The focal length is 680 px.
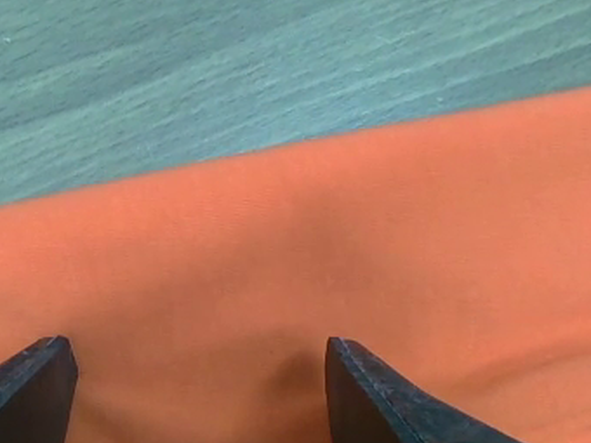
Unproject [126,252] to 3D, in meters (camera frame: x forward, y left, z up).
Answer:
(0.151, 0.038, -0.007)

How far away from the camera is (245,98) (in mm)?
171

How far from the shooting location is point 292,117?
0.17 metres

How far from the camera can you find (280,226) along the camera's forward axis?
161mm

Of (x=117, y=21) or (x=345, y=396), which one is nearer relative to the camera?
(x=345, y=396)

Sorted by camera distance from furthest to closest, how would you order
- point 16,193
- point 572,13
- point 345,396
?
point 572,13, point 16,193, point 345,396

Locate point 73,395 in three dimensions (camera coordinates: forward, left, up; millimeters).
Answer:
(147, 50, -39)

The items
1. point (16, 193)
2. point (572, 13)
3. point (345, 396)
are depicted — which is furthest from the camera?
point (572, 13)

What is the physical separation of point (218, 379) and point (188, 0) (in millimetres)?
94

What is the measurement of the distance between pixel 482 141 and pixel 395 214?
0.03 metres

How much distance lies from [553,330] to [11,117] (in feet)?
0.46

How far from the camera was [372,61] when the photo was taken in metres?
0.18

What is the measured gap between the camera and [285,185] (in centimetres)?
16.3

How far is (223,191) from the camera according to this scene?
160mm

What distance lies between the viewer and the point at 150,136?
6.44 inches

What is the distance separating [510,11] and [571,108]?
0.03 meters

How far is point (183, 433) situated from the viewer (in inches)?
5.73

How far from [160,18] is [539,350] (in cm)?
12.4

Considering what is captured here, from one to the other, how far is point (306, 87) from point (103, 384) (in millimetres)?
88

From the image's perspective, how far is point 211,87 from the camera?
0.557 ft

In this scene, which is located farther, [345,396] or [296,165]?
[296,165]

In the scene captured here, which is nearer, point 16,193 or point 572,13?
point 16,193

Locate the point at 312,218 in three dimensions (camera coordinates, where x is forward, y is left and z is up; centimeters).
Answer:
(16.3, -0.4, 0.1)
